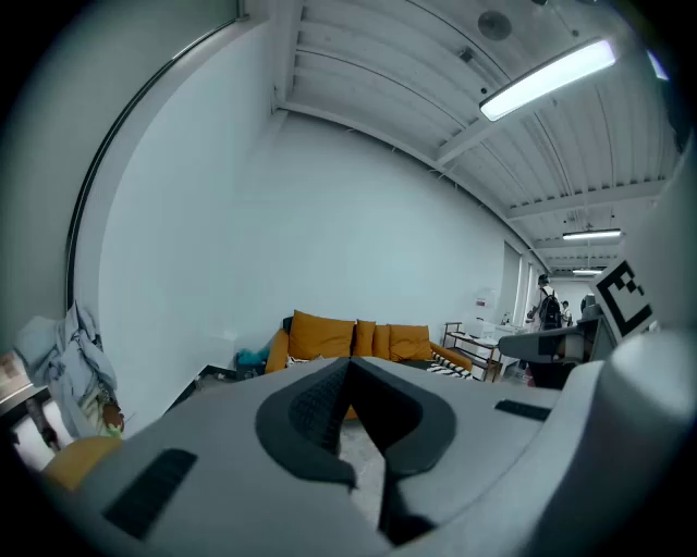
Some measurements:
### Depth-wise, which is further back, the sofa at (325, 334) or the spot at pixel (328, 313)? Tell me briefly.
The spot at pixel (328, 313) is further away.

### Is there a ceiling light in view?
Yes, there are long bright lights on the ceiling.

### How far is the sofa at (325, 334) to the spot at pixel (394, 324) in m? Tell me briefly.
That's roughly 0.77 m.

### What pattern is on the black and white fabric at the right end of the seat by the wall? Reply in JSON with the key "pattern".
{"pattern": "stripes"}

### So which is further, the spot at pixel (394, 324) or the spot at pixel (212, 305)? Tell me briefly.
The spot at pixel (394, 324) is more distant.

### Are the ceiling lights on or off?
switched on

